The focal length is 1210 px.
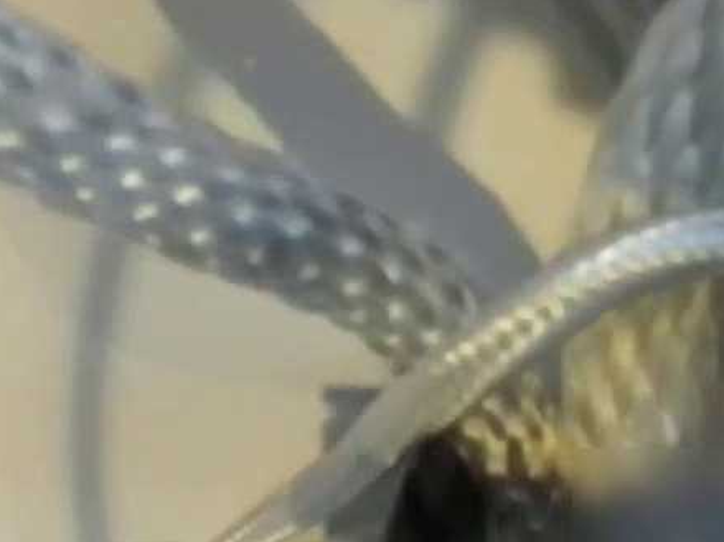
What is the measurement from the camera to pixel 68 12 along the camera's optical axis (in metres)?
0.183

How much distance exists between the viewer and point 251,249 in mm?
130

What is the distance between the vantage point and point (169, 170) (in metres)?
0.124

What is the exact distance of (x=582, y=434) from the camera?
0.457ft

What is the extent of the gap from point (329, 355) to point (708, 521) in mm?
60

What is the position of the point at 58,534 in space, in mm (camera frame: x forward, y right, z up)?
(200, -46, -41)

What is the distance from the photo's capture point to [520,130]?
0.160m

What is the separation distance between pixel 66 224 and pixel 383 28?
0.057 meters

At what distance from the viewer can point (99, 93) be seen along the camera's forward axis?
121 mm

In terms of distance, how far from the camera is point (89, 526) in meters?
0.197

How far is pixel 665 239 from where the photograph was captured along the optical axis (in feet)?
0.408

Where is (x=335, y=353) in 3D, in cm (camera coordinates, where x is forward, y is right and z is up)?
(17.5, -0.3, -1.2)

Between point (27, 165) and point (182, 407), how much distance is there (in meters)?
0.074

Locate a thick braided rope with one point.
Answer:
(42, 140)
